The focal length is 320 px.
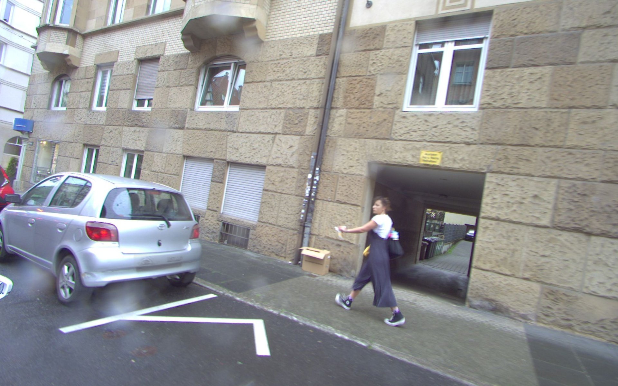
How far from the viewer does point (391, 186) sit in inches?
400

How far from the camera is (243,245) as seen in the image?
8346mm

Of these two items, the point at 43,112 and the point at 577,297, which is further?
the point at 43,112

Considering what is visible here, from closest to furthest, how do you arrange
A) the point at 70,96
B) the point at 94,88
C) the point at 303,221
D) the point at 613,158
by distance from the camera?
the point at 613,158, the point at 303,221, the point at 94,88, the point at 70,96

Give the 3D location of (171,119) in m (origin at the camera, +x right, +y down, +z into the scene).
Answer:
(-4.41, -2.52, 10.09)

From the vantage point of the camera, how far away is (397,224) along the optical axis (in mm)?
4531

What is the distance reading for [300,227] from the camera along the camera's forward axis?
281 inches

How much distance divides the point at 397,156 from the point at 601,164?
3.08m

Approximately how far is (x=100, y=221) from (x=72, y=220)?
0.44 m

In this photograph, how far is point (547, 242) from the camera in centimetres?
503

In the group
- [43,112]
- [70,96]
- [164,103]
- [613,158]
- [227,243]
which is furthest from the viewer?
[43,112]

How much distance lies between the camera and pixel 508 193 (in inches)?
209

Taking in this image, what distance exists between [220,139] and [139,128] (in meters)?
3.98

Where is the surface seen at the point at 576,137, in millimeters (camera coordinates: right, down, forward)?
(4130, -954, 4922)

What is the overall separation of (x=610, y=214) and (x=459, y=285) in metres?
6.29

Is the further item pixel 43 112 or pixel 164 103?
pixel 43 112

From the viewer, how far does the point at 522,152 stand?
5.27 metres

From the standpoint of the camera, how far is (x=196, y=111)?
9.50m

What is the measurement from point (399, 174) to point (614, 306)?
440 centimetres

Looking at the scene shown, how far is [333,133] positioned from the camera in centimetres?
708

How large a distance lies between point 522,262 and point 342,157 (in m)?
3.76

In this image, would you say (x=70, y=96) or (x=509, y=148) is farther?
(x=70, y=96)

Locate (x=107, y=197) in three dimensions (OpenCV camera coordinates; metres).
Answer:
(-2.36, -0.04, 3.69)
